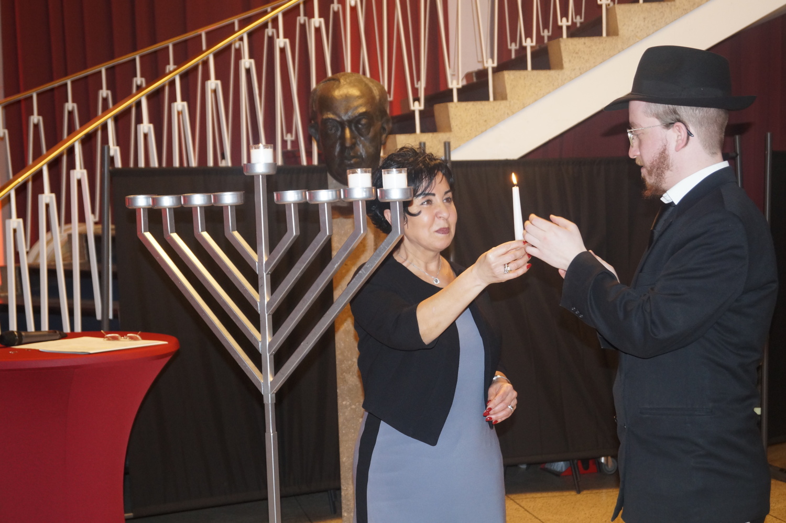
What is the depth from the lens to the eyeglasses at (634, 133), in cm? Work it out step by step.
Edges: (627, 137), (689, 128)
Physical size parallel to the image plane ≈ 12.9 cm
Size in pixels = √((689 - 627)² + (137 - 128)²) = 63 px
Focal length ≈ 1310 px
Depth = focal length · physical size / size in pixels = 1310 · 12.9 / 63 = 268.2 cm
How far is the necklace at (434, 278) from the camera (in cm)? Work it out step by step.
Edges: (402, 261), (441, 264)
Physical size parallel to the image plane ≈ 8.5 cm
Size in pixels = √((441 - 402)² + (264 - 261)²) = 39 px
Depth = focal length · physical size / size in pixels = 1310 · 8.5 / 39 = 285.5 cm
